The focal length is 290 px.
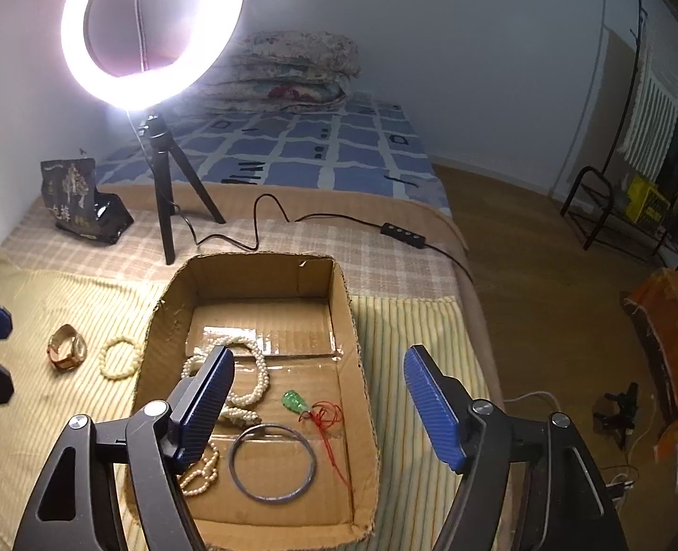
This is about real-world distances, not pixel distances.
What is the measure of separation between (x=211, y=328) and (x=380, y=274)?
0.717ft

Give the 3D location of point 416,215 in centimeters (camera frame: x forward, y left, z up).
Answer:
(49.3, -13.6, 10.4)

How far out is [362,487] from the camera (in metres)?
0.173

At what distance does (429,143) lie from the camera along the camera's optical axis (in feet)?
4.754

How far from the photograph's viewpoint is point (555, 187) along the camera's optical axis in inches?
57.69

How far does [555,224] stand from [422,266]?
1.407 meters

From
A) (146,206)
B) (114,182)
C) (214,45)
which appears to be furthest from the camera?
(114,182)

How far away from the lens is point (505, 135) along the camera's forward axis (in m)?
1.334

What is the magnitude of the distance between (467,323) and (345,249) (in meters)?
0.192

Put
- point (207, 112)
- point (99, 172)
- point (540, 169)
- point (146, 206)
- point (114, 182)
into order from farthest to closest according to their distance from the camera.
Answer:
point (540, 169) > point (207, 112) > point (99, 172) > point (114, 182) > point (146, 206)

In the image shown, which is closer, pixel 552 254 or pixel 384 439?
pixel 384 439

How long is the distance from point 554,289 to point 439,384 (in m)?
1.155

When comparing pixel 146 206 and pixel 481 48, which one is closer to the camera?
pixel 146 206

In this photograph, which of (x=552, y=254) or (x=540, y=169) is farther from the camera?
(x=540, y=169)

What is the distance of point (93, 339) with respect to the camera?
0.252 meters

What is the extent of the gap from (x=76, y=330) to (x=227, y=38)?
0.373m

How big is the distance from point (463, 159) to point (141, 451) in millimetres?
1783

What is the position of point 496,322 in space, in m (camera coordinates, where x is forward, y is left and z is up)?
(0.784, -0.477, -0.142)

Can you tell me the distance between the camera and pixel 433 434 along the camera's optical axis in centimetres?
8.1

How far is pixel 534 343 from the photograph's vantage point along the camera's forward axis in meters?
0.734

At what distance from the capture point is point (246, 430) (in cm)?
21.3

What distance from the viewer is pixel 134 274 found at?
330 millimetres

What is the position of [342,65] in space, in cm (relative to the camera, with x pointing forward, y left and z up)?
(79.8, -2.6, 70.6)
